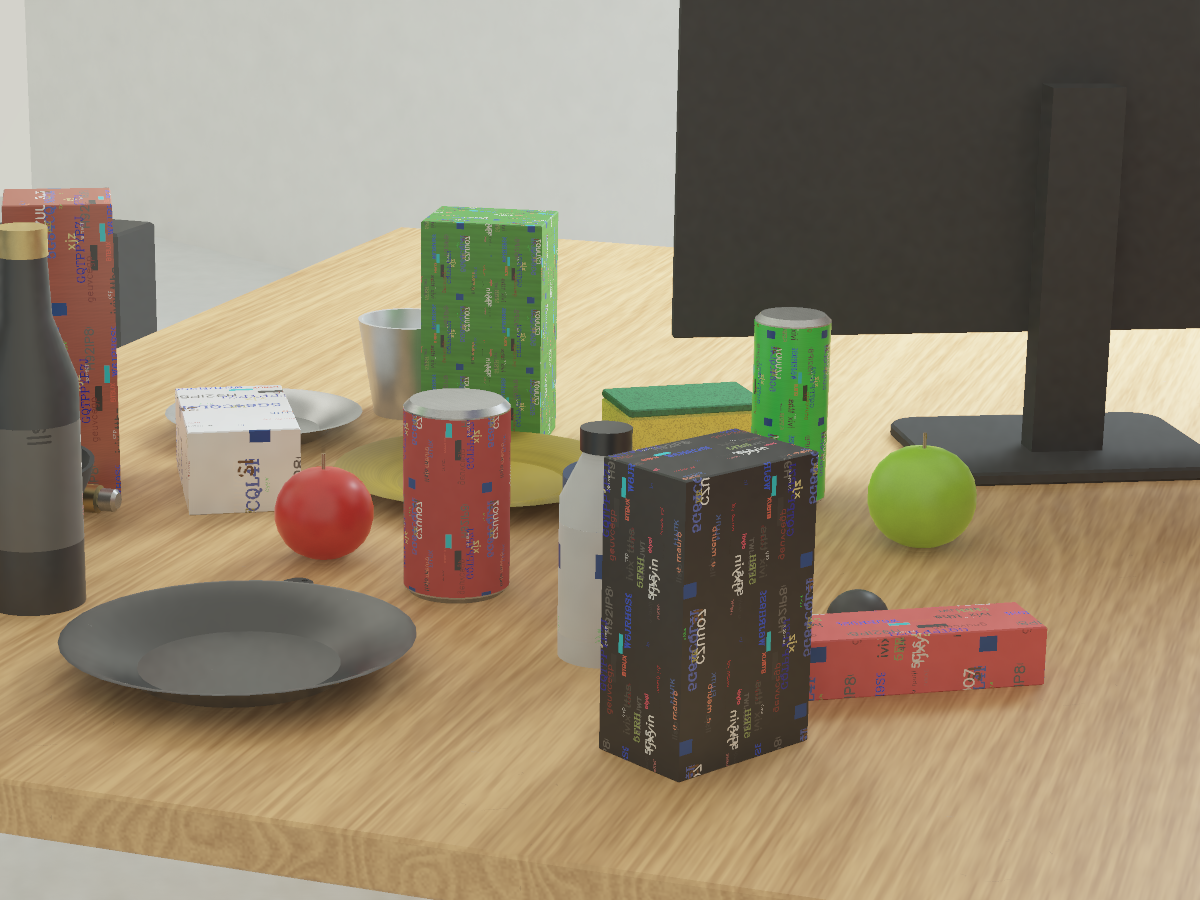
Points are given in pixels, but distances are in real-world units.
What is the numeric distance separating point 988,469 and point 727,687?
60.4cm

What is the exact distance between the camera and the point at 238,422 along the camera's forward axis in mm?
1793

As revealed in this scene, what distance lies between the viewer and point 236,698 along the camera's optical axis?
4.588ft

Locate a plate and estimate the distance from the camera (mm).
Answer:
(237, 641), 1518 mm

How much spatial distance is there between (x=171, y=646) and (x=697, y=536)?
36.7cm

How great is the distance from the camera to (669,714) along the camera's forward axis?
1326 mm

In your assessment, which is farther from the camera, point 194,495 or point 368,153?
point 368,153

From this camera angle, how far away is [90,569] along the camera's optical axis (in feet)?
5.45

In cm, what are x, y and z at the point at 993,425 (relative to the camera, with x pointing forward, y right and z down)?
(201.9, 30.4, -1.9)

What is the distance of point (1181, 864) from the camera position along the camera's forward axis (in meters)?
1.24

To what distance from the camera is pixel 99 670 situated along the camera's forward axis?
1.43 m

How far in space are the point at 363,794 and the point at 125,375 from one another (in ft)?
3.08

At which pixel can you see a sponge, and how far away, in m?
(678, 410), 1.958 m

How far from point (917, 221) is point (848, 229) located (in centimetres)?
5.2

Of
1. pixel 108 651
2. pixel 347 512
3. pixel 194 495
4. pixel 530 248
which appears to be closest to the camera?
pixel 108 651

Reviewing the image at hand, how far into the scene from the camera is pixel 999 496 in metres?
1.86

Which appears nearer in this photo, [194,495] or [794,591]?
[794,591]

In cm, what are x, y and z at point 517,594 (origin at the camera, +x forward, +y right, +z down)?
(162.5, -5.1, 9.0)

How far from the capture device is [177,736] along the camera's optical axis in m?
1.38
